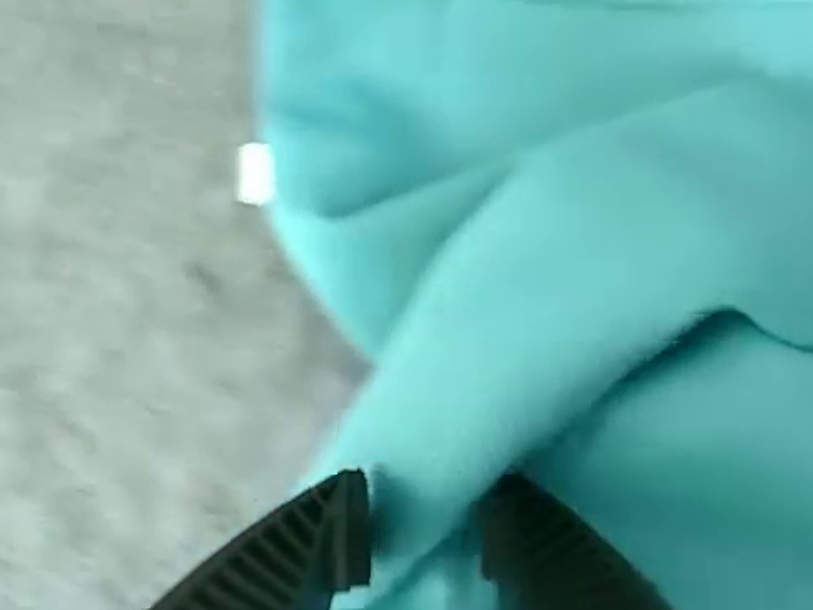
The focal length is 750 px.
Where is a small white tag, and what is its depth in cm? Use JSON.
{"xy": [256, 174], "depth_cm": 18.6}
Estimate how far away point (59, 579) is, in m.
0.211
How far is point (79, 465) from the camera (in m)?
0.206
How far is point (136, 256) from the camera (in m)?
0.198
